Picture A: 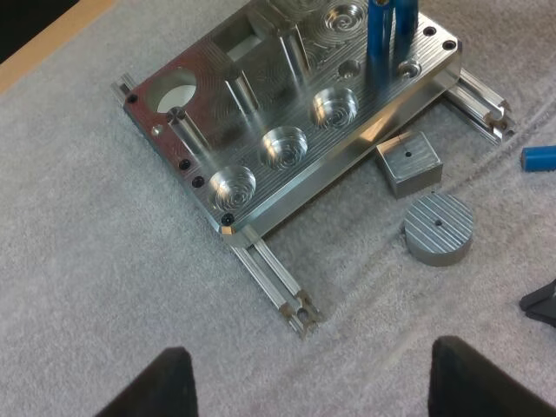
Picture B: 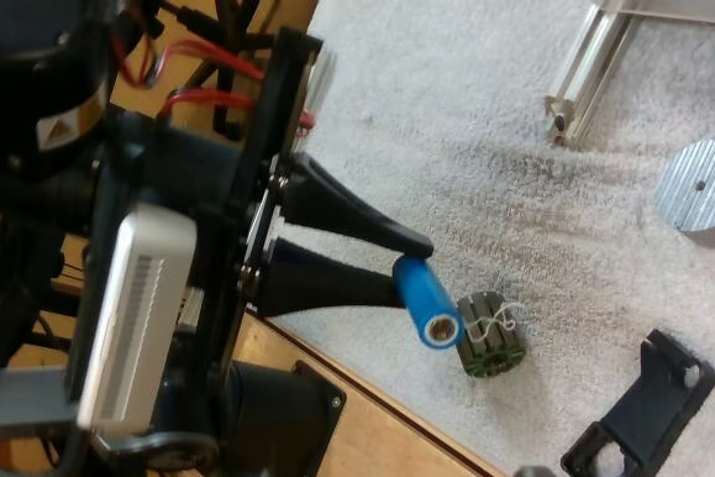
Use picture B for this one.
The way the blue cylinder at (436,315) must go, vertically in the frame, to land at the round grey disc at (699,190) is up.
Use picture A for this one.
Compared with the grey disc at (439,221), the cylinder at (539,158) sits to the right in the photo.
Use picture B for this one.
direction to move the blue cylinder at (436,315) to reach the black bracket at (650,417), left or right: right
